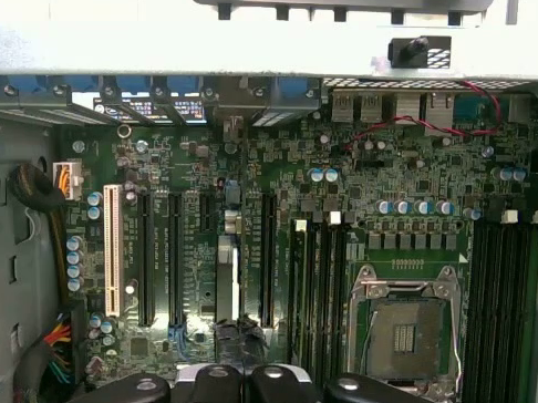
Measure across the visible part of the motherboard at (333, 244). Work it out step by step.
Actual span ≈ 30.7 cm
Edges: (68, 232), (523, 254)
Span in pixels = √((523 − 68)² + (254 − 232)²) = 456 px
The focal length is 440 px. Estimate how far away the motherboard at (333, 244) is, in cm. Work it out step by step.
Depth = focal length × actual span / span in pixels = 440 × 30.7 / 456 = 29.6 cm
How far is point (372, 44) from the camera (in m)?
0.14
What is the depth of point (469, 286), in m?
0.30
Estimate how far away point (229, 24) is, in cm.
13.4
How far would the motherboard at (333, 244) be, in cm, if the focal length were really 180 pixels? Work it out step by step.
Depth = focal length × actual span / span in pixels = 180 × 30.7 / 456 = 12.1 cm
